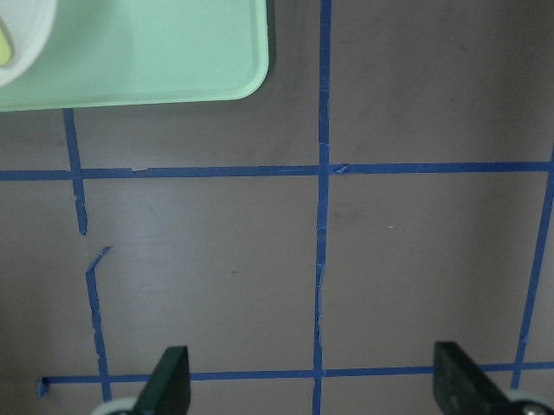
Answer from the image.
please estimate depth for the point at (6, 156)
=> 38 cm
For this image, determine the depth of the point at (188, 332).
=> 44 cm
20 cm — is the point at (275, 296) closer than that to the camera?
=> no
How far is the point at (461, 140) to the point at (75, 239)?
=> 40 cm
